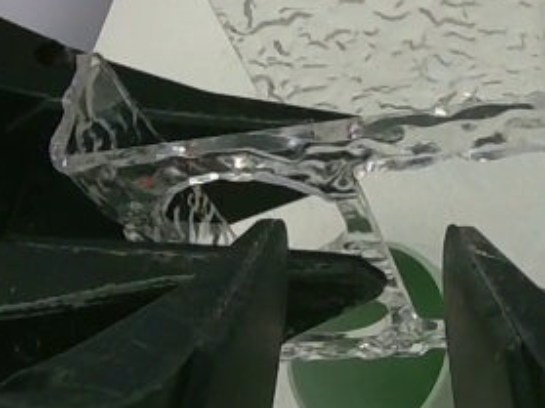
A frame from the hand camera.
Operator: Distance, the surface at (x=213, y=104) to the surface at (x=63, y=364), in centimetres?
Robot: 10.6
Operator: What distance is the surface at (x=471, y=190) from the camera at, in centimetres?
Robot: 49.8
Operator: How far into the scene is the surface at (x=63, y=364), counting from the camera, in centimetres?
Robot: 8.5
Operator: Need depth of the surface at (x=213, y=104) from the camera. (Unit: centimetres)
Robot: 18.3
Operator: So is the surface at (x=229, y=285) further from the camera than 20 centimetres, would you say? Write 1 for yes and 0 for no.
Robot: 0
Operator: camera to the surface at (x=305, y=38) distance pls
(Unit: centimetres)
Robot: 21.4
